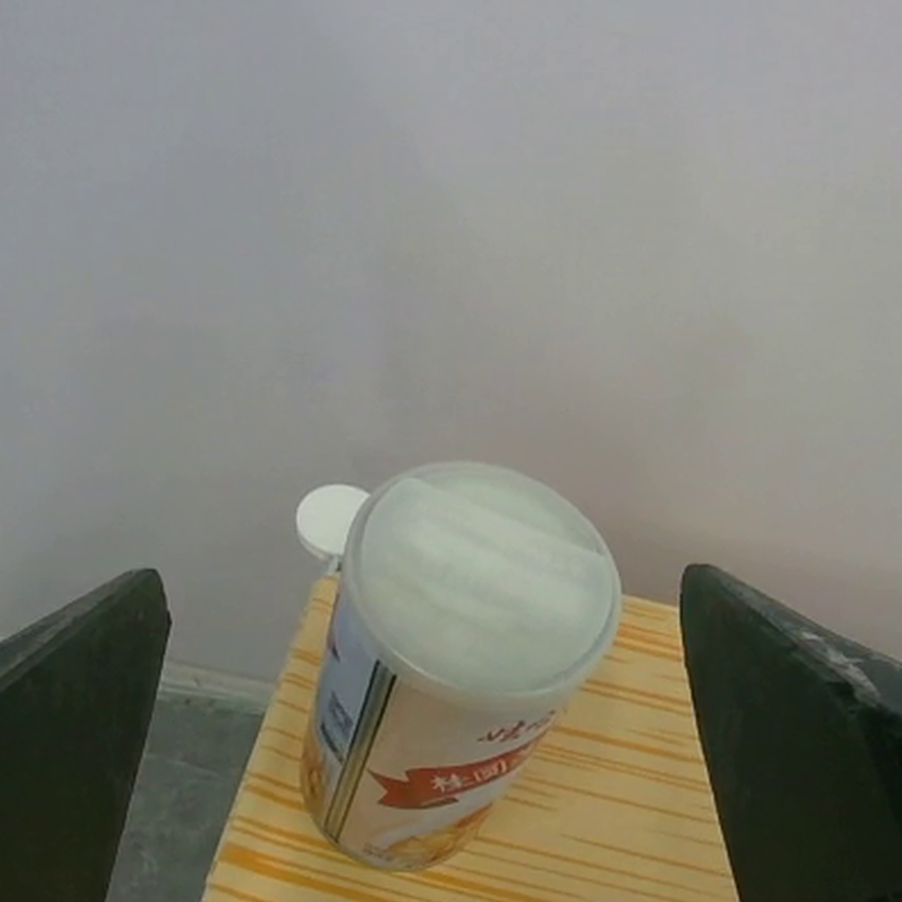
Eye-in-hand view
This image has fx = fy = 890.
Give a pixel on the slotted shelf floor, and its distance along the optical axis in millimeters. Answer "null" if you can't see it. null
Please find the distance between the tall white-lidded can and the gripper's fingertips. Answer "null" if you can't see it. 55 mm.
